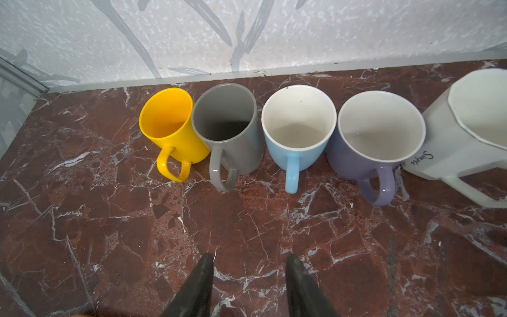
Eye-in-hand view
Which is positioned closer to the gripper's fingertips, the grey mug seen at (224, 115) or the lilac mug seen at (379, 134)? The grey mug.
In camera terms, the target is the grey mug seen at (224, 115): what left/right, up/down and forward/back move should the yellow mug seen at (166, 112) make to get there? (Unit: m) Right by 0.097 metres, down by 0.010 metres, back by 0.030 metres.
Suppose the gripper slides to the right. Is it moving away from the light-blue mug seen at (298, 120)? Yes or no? No.
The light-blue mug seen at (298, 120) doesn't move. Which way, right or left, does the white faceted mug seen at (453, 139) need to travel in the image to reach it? Left.
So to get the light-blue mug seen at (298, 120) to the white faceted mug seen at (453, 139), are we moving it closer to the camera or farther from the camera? Closer.
